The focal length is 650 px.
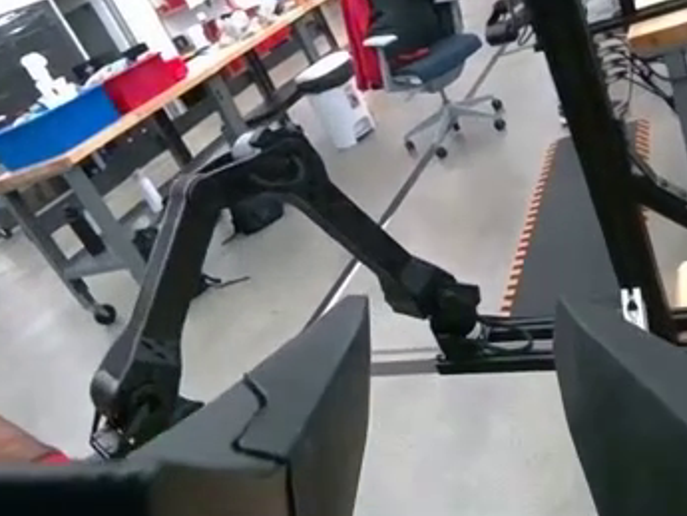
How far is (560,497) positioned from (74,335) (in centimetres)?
296.8

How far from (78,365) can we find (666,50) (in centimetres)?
302.5

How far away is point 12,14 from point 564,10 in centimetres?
604.9

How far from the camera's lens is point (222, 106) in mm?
4150

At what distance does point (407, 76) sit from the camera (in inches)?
137.09

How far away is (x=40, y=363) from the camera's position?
12.005 ft

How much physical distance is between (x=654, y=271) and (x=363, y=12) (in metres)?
3.25

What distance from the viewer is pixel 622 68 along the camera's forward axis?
5.835ft

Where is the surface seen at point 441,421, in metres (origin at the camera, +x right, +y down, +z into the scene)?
(0.306, 0.500, 2.008)

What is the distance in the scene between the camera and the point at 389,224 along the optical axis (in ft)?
10.95

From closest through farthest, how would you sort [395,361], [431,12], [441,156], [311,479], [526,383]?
[311,479], [526,383], [395,361], [431,12], [441,156]

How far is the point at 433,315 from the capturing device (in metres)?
0.79

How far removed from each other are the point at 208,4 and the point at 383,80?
1.82 metres

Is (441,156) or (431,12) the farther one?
(441,156)

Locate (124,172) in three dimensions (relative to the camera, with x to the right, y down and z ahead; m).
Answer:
(-1.210, -0.486, 3.722)

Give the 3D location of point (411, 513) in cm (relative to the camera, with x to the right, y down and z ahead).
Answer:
(18.8, 68.6, 178.1)

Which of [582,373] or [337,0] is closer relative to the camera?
[582,373]

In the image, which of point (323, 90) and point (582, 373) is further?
point (323, 90)

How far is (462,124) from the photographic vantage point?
13.355 feet

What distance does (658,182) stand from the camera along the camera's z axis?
57.1cm

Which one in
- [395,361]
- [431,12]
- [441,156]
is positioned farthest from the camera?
[441,156]

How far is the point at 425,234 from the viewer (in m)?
3.08

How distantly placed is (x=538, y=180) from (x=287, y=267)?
136.8 cm
